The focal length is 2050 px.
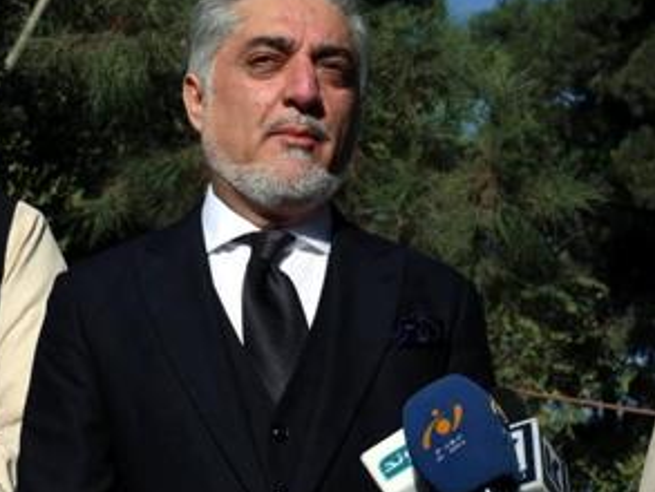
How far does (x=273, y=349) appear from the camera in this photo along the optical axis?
3423mm

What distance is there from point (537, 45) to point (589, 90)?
3.08ft

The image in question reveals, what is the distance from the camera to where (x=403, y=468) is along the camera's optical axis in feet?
9.97

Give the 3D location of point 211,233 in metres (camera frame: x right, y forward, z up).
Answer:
(-0.20, 3.60, 0.02)

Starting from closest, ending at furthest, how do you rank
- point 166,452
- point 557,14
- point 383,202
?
point 166,452
point 383,202
point 557,14

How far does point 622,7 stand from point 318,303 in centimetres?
1745

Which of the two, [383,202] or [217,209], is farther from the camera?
[383,202]

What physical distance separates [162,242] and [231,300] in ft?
0.61

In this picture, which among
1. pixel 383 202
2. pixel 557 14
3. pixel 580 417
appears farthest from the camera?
pixel 557 14

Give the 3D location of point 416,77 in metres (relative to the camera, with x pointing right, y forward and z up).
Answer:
(0.39, 9.04, 0.75)

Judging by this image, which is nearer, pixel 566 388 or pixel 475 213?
pixel 475 213

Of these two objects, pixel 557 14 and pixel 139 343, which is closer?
pixel 139 343

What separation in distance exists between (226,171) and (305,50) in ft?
0.83

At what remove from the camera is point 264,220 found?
358 cm

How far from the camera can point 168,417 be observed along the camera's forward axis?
337 cm

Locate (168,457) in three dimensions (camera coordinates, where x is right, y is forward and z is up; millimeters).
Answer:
(-259, 3350, -345)

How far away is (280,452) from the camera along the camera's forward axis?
10.9 feet

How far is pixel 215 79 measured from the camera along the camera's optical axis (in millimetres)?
3636

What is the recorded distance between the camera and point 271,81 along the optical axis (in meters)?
3.57

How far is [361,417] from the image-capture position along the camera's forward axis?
338 centimetres

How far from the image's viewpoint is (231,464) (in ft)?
10.8

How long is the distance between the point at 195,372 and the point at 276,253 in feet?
0.93

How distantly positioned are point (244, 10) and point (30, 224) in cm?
68
